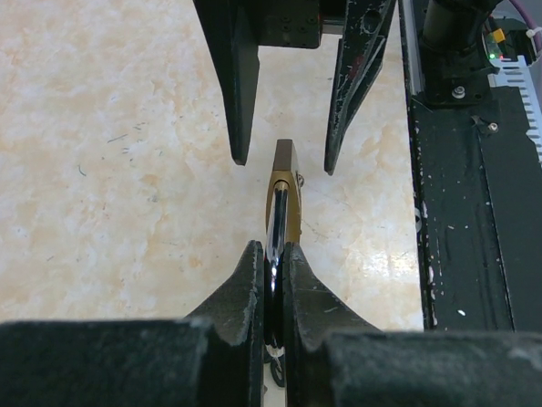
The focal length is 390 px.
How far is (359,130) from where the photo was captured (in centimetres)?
42.7

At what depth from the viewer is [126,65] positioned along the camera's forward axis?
1.703 ft

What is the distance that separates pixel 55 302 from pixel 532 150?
0.49 m

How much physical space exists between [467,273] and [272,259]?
0.915 feet

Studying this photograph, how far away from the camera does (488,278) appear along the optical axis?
0.34 meters

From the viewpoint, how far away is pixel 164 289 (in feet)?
1.21

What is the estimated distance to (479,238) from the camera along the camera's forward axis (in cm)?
35.2

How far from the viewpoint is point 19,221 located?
0.42 meters

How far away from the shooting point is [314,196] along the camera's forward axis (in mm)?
396

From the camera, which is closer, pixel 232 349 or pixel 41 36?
pixel 232 349

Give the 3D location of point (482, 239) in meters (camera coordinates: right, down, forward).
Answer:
(0.191, 0.033, 0.352)

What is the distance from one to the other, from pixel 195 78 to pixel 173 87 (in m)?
0.03

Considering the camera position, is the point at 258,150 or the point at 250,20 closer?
the point at 250,20

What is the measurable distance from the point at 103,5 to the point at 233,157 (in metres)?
0.51

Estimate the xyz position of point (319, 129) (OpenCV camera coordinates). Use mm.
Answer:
(54, -82, 434)

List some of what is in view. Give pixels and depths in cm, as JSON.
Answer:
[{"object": "brass padlock", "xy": [285, 197], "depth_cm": 17.1}]

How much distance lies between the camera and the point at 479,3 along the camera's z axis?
1.211 feet

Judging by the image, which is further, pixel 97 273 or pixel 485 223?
pixel 97 273
